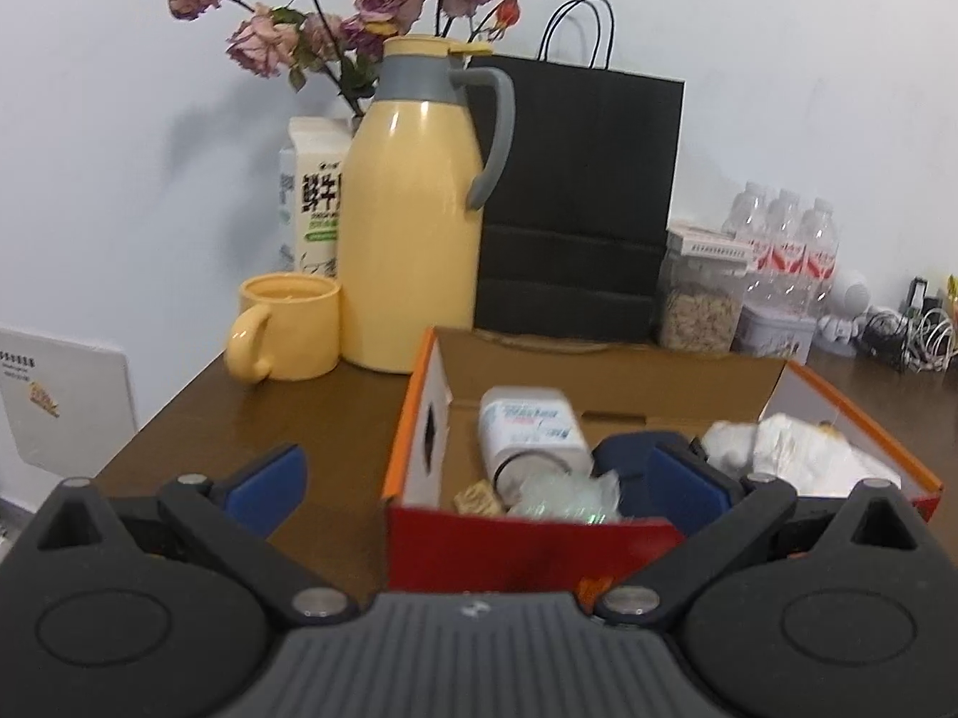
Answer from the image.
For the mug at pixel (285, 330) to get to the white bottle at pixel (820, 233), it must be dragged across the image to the right.
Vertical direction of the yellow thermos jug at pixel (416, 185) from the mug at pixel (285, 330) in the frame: up
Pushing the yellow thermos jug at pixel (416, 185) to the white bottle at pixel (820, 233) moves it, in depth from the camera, farther
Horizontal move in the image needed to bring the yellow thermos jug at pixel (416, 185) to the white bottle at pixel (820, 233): right.
